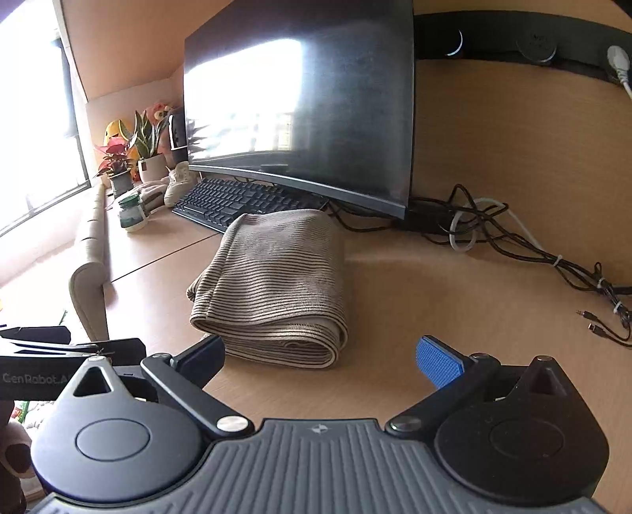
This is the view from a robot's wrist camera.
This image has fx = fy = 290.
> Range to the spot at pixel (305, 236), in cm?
Roughly 34.9 centimetres.
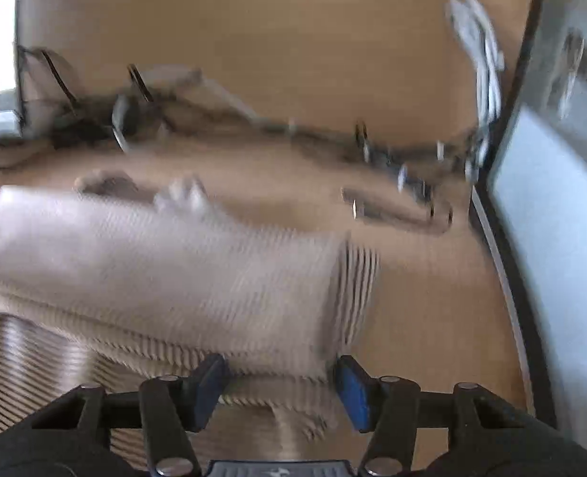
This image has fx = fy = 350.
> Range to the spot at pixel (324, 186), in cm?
Roughly 26.2 centimetres.
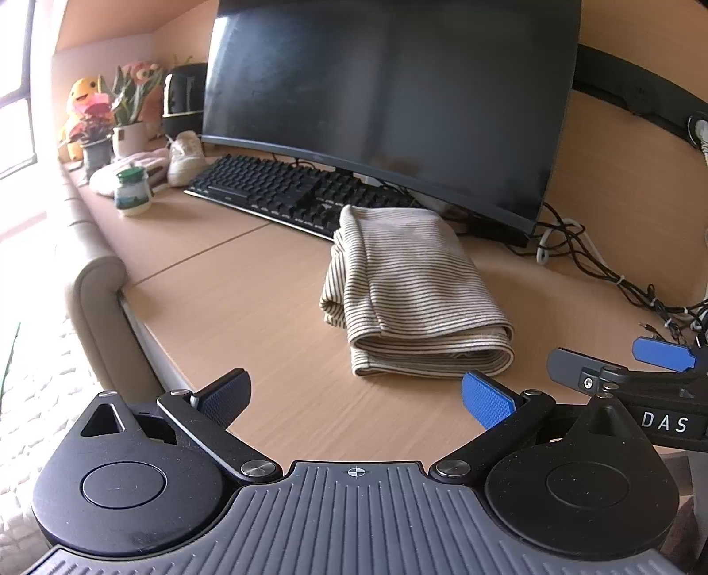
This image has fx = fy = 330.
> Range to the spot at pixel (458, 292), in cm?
Roughly 30.5 centimetres.
